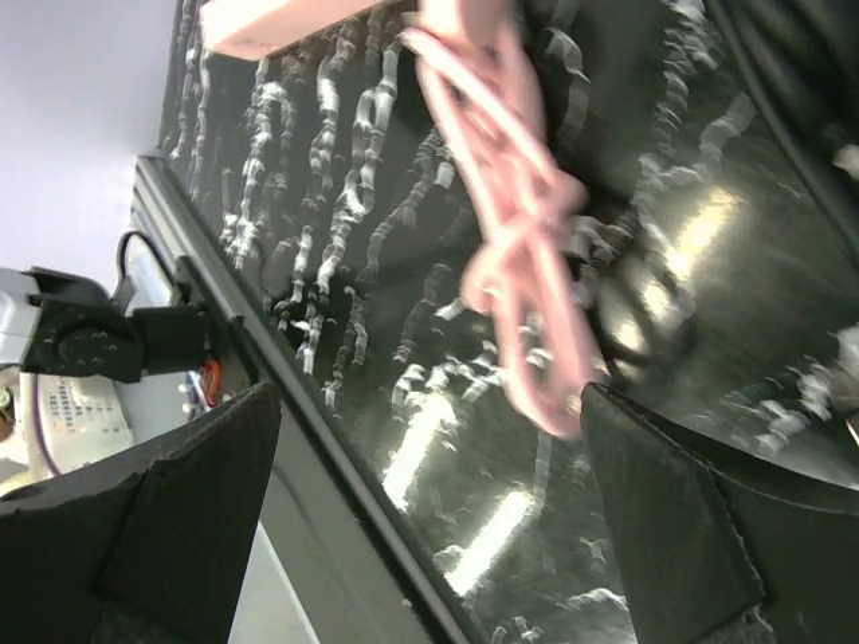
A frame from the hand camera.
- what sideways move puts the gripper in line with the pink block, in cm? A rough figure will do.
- The side offset from the fingertips to the pink block works out to 12 centimeters left.
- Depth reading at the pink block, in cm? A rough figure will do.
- The photo places the pink block at a depth of 34 centimeters.
